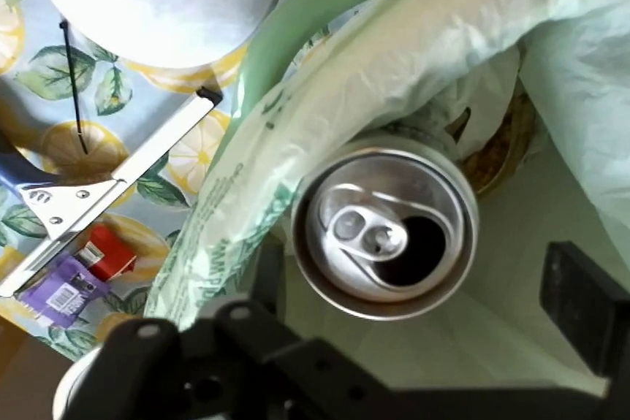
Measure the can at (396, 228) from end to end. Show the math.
Physical size ≈ 5.3 cm
Edges: (291, 214), (476, 240)
Apparent size = √((476 - 291)² + (240 - 214)²) = 187 px
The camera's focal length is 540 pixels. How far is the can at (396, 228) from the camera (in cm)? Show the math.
Depth = focal length × physical size / apparent size = 540 × 5.3 / 187 = 15.3 cm
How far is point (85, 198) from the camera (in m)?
0.41
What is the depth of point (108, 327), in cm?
50.9
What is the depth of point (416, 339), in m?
0.29
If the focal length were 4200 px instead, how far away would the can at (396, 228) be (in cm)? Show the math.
Depth = focal length × physical size / apparent size = 4200 × 5.3 / 187 = 119.0 cm
